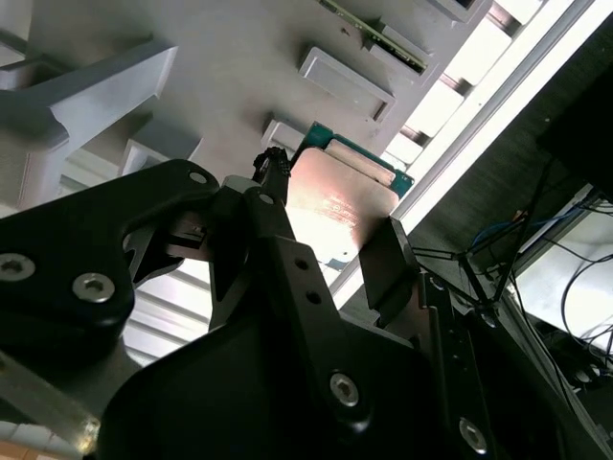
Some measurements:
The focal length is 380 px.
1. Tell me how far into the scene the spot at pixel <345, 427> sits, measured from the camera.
2.3 inches
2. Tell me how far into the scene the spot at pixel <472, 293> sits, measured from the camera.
48.1 inches
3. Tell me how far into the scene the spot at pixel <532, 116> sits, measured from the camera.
42.0 inches
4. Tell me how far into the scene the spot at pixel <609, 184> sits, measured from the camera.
34.1 inches
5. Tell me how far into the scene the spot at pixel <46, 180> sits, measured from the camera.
4.6 inches
